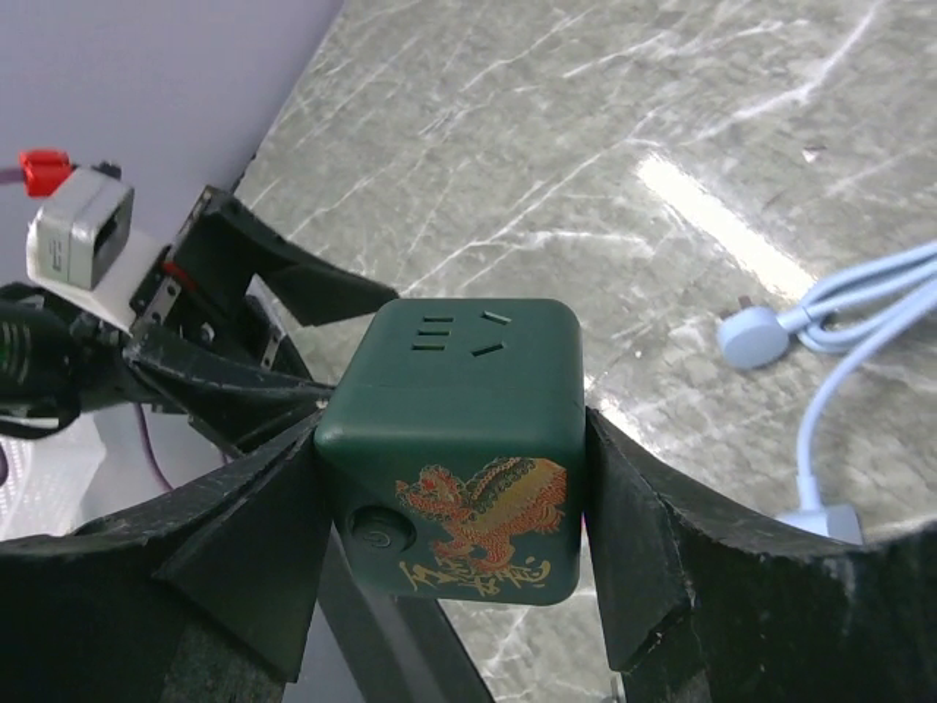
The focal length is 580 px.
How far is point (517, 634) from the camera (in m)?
0.421
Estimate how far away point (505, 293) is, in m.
0.461
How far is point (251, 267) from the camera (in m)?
0.354
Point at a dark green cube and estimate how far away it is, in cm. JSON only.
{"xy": [469, 366], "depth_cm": 12.9}
